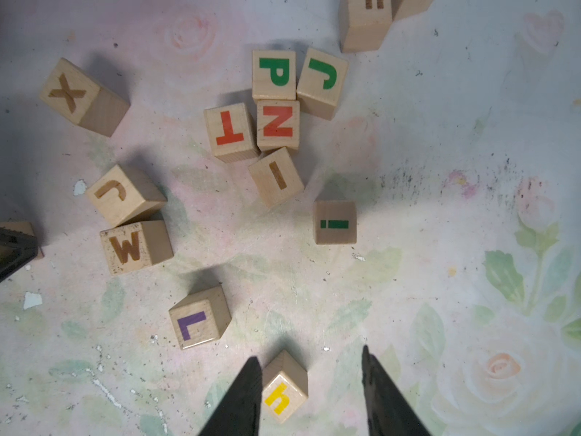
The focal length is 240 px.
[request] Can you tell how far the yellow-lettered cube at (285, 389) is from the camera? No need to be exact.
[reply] Its depth is about 179 millimetres.
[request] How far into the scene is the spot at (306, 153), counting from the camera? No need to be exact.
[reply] The spot at (306, 153) sits about 200 millimetres away.
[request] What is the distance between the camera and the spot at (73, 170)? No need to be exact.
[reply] The spot at (73, 170) sits about 206 millimetres away.
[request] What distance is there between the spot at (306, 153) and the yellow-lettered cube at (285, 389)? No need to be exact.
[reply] Roughly 169 millimetres in a straight line.
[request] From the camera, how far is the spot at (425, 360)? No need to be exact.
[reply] Its depth is about 206 millimetres.
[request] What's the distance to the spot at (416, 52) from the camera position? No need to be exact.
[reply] Roughly 195 millimetres from the viewpoint.
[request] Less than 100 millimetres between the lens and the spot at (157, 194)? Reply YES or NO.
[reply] NO
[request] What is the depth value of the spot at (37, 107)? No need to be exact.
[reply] Close to 205 millimetres.
